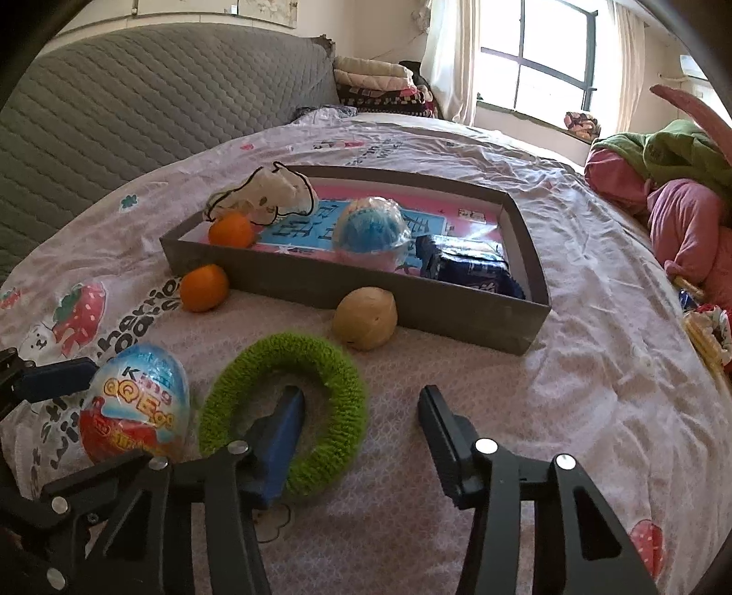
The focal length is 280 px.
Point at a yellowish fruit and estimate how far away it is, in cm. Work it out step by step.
Position in the image: (364, 321)
Opposite edges: (355, 348), (377, 287)
Span in pixels = √((377 - 355)² + (348 - 287)²) = 65 px
Real span ≈ 3.3 cm
Depth = focal length × real span / span in pixels = 280 × 3.3 / 65 = 14.2 cm
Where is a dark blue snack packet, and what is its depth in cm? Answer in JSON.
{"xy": [479, 265], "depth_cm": 15.5}
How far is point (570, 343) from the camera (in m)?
0.156
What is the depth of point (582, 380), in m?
0.135
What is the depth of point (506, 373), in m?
0.139
